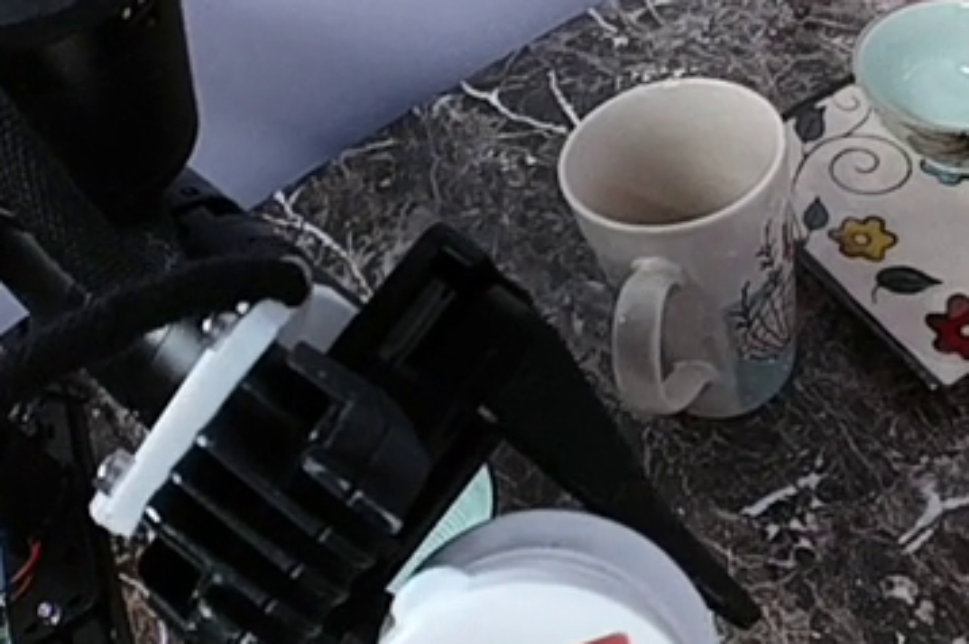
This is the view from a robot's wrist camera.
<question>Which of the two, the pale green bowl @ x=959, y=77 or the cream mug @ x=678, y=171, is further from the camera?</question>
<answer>The pale green bowl lies farther out.</answer>
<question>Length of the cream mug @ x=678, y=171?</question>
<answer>close to 14.1 centimetres</answer>
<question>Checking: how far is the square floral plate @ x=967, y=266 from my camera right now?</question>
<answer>Its depth is about 42.8 centimetres.</answer>
